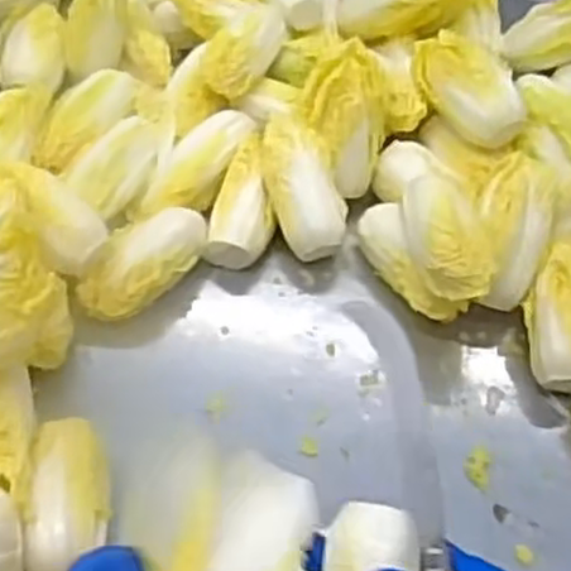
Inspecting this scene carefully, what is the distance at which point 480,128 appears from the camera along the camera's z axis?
727mm

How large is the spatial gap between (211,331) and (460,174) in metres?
0.238

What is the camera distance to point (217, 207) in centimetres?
72.0

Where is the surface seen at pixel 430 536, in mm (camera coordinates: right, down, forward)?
(65, 113, 431)

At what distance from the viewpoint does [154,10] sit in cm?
84.7

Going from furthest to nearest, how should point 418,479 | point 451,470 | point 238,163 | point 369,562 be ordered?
point 238,163 > point 451,470 > point 418,479 > point 369,562

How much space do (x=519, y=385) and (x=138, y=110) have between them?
370 millimetres

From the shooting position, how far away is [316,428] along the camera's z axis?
25.78 inches

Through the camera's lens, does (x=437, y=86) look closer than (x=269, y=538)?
No

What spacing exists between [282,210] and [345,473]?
0.205 metres

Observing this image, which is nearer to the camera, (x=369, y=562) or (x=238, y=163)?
(x=369, y=562)

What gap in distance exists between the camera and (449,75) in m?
0.762

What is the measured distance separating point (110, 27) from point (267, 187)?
0.682 feet

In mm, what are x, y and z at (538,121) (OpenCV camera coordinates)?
(198, -128, 742)

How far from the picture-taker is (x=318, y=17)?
0.821 meters

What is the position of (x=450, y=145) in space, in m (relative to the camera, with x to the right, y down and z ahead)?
(0.133, -0.113, 0.766)

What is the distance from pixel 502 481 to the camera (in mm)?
630

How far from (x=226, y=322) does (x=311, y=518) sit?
28.2 centimetres

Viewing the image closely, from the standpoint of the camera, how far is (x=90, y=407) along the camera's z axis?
2.150ft

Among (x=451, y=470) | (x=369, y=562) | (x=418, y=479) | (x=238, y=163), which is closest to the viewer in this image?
(x=369, y=562)

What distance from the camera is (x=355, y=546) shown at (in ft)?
1.318

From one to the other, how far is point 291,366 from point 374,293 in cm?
8.9

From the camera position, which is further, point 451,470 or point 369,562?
point 451,470
